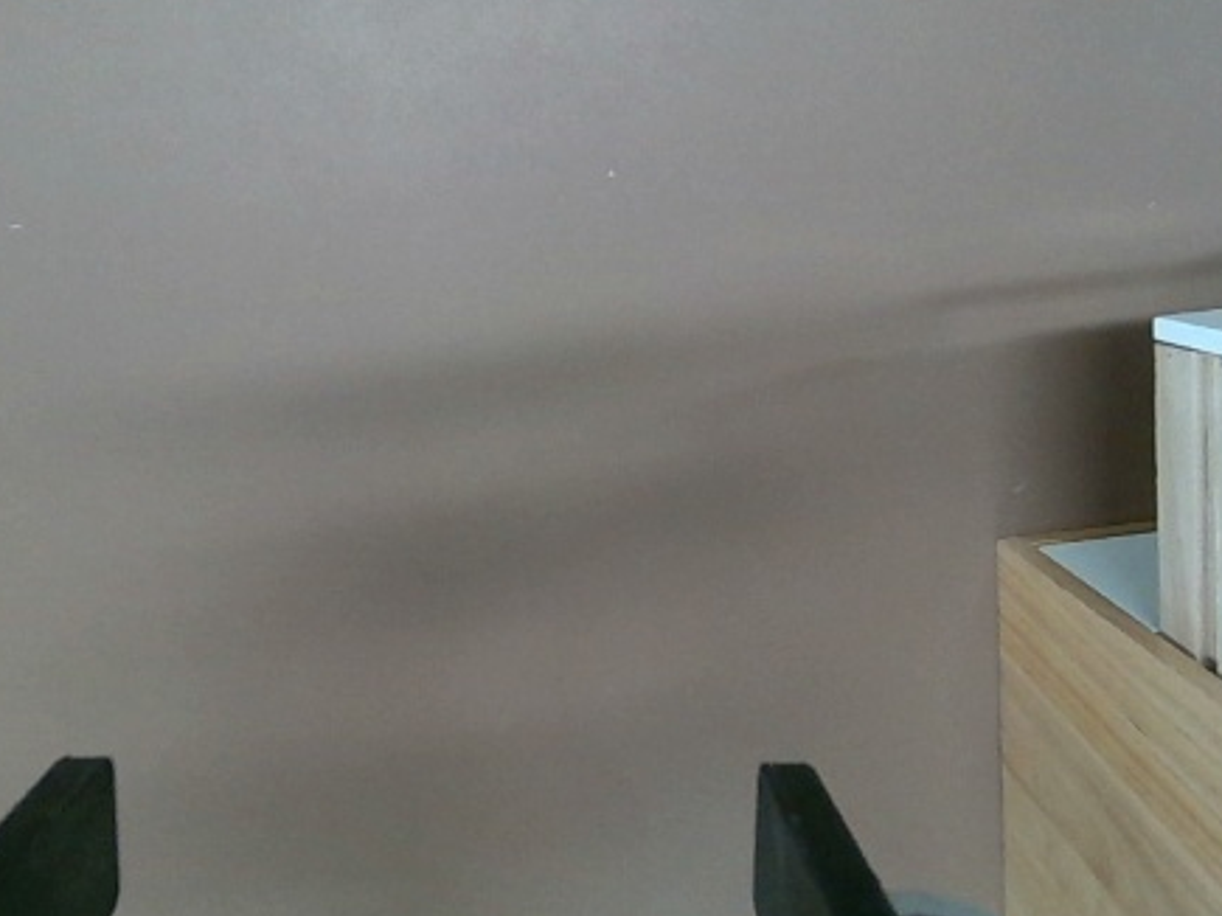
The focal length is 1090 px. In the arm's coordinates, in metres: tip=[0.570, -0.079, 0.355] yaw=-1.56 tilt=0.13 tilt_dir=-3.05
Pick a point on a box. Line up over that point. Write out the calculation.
Box: pixel (1195, 827)
Going straight down, the gripper lands at: (478, 337)
Error right in the picture ≈ 0.265 m
Error up in the picture ≈ -0.160 m
Picture right, in the arm's axes = (cos(yaw), sin(yaw)) = (cos(-1.56), sin(-1.56)) = (0.011, -1.000)
Picture up, in the arm's axes = (-sin(yaw), cos(yaw)) = (1.000, 0.011)
Move = error right × picture right + error up × picture up = 0.265 × (0.011, -1.000) + (-0.160) × (1.000, 0.011) = (-0.157, -0.267) m
Goal = tip + move = (0.570, -0.079) + (-0.157, -0.267) = (0.413, -0.346) m
Distance to move = √((-0.157)² + (-0.267)²) = 0.310 m
Lined up already (within 0.02 m)? 0.310 ≥ 0.02, so no
